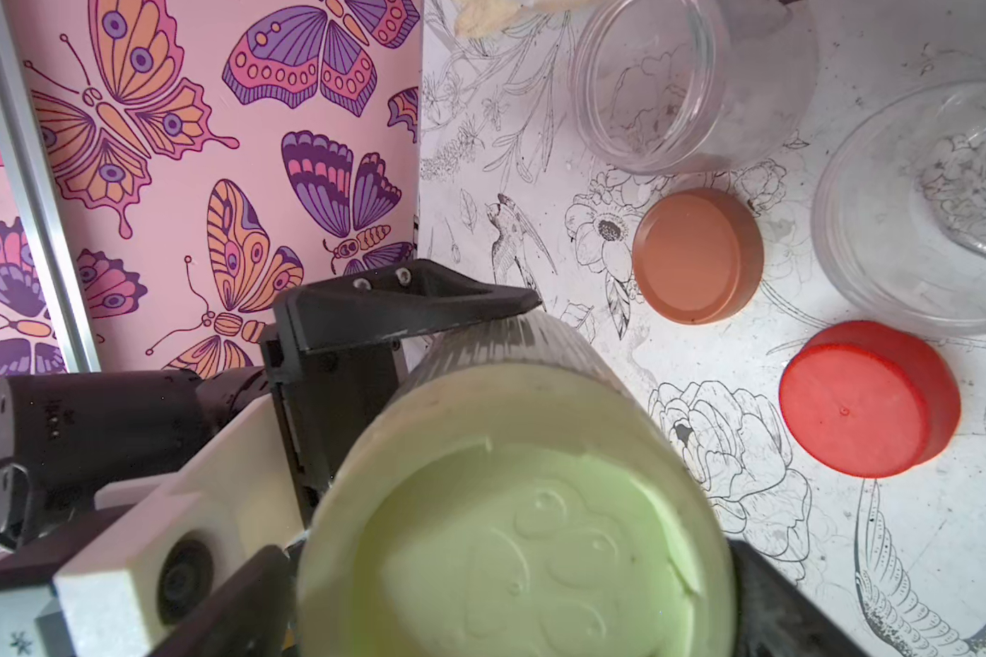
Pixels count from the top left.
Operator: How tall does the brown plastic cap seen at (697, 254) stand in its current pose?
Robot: around 20 millimeters
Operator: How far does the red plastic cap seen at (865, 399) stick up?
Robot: around 31 millimeters
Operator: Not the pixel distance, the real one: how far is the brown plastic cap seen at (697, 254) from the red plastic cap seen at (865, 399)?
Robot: around 114 millimeters
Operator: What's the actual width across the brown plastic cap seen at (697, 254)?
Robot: around 81 millimeters
